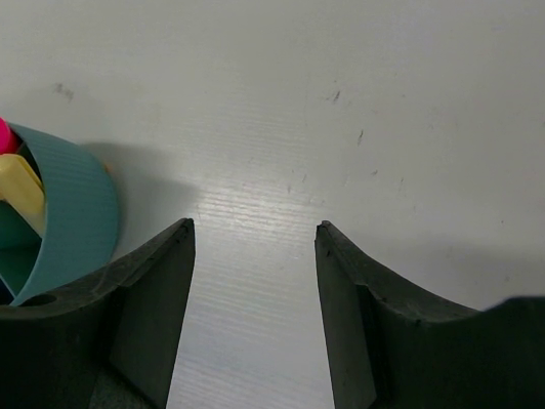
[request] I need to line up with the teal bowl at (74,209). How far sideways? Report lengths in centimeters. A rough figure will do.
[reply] Maybe 13 cm left.
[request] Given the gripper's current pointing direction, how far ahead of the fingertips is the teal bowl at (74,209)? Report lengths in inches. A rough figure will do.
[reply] Roughly 3 in ahead of the tips.
